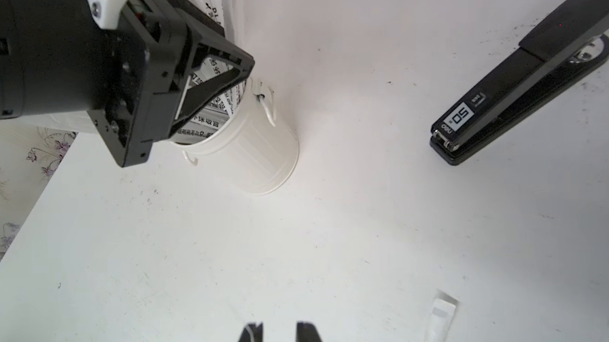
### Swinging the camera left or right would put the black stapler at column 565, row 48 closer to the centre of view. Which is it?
right

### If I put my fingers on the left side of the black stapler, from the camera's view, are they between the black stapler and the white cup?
yes

